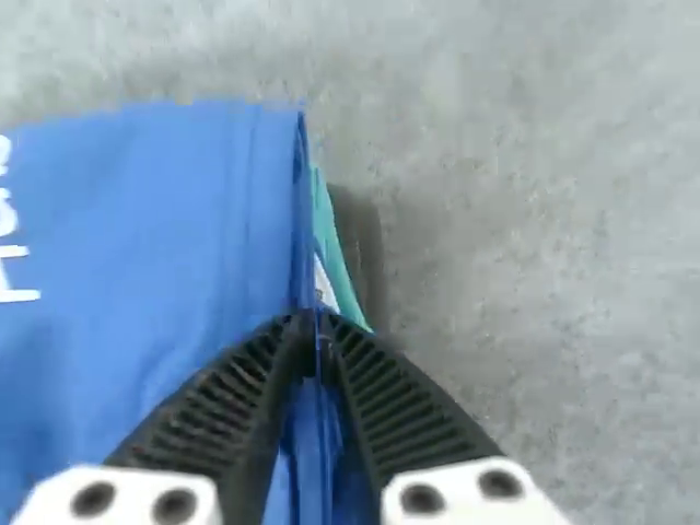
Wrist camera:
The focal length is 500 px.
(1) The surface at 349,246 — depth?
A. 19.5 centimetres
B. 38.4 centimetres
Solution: A. 19.5 centimetres
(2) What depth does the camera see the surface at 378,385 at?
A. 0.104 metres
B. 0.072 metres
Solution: A. 0.104 metres
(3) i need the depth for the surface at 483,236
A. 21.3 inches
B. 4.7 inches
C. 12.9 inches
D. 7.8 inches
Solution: D. 7.8 inches
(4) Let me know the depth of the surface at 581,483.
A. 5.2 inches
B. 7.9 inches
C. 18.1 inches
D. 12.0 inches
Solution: B. 7.9 inches
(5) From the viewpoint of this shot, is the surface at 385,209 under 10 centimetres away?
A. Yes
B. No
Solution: B. No
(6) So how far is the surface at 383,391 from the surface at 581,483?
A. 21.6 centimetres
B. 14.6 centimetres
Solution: B. 14.6 centimetres
